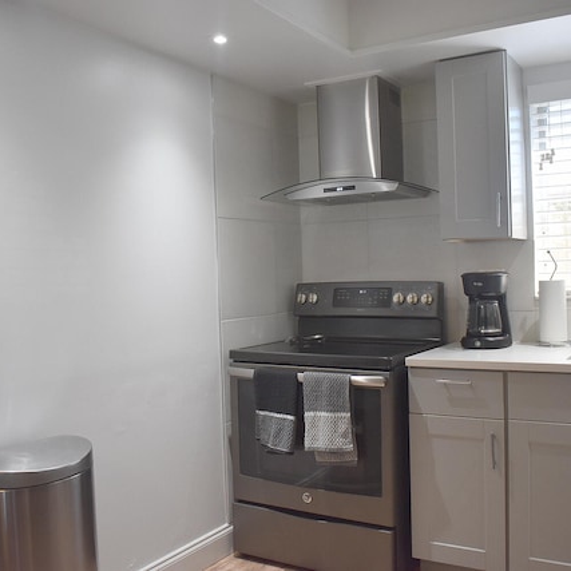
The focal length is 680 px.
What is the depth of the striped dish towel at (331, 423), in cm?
260.4
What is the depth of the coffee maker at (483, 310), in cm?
286.7
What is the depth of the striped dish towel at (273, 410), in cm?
272.5
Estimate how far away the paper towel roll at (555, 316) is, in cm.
284.4
